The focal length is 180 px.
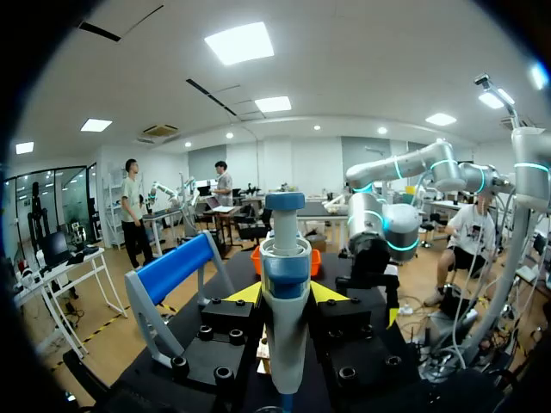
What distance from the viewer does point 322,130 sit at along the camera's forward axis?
4.568 m

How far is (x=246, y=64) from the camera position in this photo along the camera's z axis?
5.218 feet

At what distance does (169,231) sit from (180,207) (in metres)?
2.317

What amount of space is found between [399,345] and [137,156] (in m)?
5.741

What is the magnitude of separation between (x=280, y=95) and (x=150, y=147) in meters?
3.954

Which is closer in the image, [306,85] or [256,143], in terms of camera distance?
[306,85]

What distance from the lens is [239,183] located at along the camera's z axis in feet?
18.739

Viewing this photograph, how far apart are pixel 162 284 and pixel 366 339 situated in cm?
35.6

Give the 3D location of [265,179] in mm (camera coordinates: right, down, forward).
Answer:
(-582, -1100, 5475)

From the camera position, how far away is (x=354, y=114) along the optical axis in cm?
343.6

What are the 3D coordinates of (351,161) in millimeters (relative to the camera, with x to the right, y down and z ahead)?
(2077, -1686, 5251)

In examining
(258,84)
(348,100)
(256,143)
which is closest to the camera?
(258,84)

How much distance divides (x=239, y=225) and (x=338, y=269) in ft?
11.906

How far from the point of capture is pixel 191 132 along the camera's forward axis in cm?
382.3

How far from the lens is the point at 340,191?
547.1 cm

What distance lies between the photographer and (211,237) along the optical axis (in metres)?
0.492

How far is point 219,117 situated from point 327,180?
11.684 ft

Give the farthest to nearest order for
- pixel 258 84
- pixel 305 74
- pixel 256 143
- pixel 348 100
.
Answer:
pixel 256 143, pixel 348 100, pixel 258 84, pixel 305 74

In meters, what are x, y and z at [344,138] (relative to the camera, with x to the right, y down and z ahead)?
(1.866, -2.413, 5.123)

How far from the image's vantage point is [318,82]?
7.034ft

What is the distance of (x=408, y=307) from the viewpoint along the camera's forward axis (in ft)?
4.159

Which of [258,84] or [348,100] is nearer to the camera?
[258,84]

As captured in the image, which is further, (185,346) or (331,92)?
(331,92)
